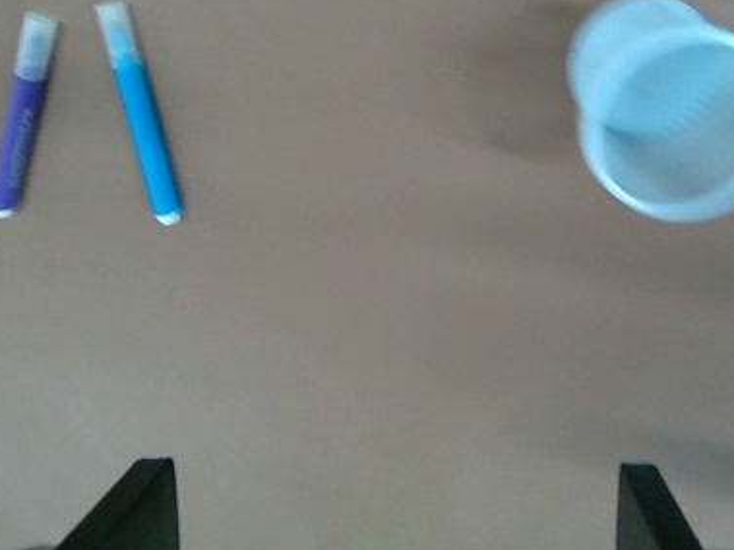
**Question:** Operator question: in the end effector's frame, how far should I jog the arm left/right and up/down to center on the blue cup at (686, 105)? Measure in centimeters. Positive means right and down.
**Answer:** [14.3, -8.7]

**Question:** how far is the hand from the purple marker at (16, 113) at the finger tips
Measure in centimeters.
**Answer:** 37.9

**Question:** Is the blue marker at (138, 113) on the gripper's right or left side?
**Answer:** left

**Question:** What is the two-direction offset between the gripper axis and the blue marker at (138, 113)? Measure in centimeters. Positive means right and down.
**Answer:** [-16.9, -8.3]

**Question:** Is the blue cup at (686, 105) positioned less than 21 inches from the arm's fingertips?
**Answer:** Yes.

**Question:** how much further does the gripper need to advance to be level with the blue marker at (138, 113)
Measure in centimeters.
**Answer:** 27.8

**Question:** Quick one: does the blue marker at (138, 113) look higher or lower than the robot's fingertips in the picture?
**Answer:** Higher.

